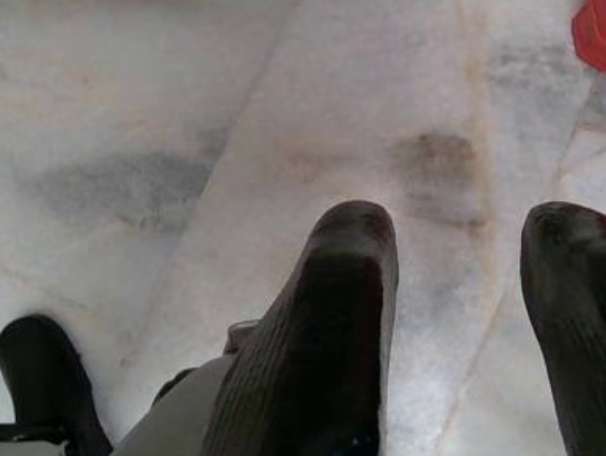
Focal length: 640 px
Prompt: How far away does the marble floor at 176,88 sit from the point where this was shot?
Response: I'd say 680mm.

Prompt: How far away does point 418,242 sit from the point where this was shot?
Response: I'd say 655mm.

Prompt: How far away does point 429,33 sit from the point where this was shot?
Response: I'd say 653mm.

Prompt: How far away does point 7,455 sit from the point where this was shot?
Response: I'd say 547mm.

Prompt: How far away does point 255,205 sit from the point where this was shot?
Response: I'd say 670mm.

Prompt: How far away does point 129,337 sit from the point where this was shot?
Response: I'd say 683mm.

